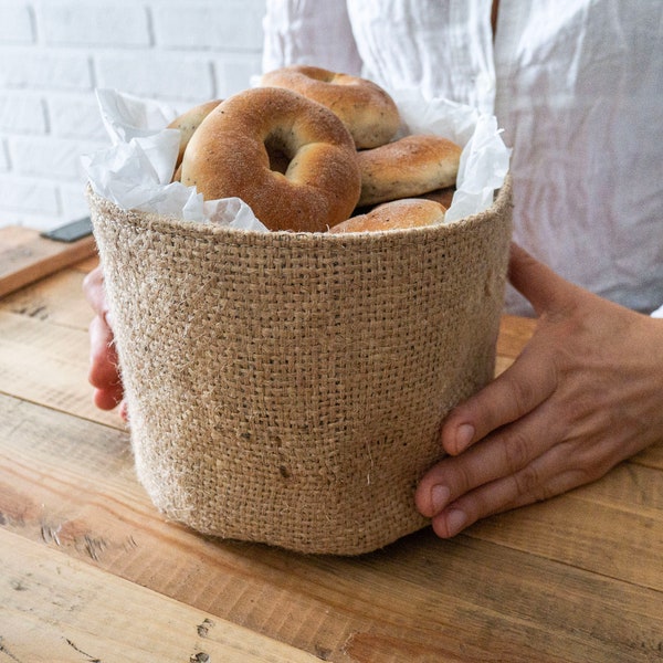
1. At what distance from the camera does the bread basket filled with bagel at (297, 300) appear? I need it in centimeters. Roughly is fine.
51 centimeters
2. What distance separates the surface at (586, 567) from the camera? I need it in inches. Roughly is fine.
22 inches
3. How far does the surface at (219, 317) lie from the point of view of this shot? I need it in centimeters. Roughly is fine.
52 centimeters
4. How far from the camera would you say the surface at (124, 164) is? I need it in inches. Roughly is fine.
21 inches
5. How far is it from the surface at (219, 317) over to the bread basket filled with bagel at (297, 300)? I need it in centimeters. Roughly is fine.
4 centimeters
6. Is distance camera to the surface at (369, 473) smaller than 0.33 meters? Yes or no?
no
